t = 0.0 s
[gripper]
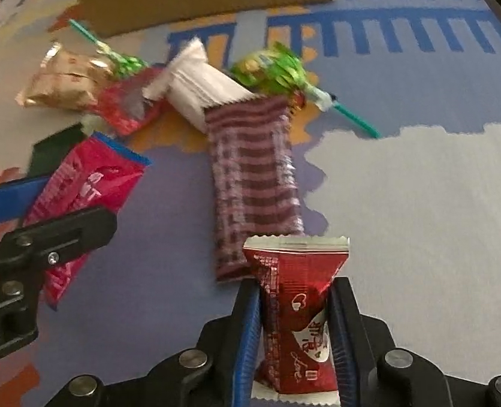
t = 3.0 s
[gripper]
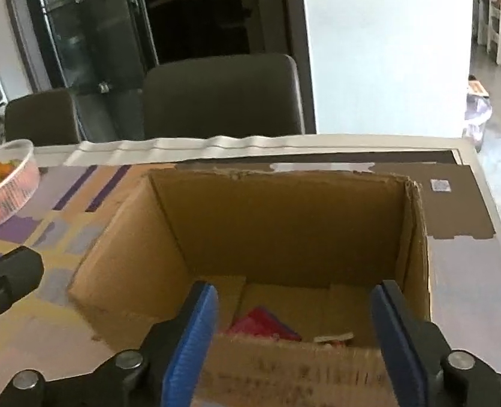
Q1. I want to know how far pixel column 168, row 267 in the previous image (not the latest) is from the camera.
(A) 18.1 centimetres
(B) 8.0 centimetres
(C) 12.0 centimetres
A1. A

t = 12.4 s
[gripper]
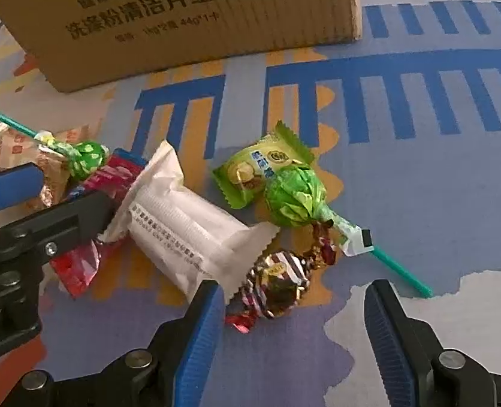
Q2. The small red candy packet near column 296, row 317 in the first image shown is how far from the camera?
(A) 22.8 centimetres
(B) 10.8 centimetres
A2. B

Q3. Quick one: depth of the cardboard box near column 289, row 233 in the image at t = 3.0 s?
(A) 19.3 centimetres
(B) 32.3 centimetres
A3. B

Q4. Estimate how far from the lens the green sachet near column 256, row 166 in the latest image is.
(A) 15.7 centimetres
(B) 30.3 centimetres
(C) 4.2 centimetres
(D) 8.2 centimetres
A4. A

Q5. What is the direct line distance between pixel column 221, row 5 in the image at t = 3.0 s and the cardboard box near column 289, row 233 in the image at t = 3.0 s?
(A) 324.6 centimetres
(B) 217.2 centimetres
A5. A

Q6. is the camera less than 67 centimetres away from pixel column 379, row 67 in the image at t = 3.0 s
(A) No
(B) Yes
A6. A

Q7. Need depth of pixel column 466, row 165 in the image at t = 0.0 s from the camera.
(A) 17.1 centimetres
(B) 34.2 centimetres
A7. A

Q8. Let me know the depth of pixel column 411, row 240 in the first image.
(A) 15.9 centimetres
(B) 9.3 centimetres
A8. A

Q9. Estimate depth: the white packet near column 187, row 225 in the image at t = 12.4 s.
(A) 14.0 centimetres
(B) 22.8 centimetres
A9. A

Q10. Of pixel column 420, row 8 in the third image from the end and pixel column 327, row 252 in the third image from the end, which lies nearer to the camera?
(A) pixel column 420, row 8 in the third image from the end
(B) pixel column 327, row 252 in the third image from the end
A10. B

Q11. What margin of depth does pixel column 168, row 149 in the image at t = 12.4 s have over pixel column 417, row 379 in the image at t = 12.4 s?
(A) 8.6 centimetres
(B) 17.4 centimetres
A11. A

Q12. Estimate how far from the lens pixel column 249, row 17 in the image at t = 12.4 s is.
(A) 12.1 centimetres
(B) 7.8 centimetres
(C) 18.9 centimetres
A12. C

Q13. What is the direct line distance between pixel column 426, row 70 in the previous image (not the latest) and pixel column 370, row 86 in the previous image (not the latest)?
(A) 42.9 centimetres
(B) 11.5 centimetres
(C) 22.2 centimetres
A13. C

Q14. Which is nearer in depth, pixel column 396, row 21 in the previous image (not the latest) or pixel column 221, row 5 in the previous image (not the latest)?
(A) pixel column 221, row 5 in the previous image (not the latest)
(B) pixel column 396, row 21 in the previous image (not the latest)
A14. B

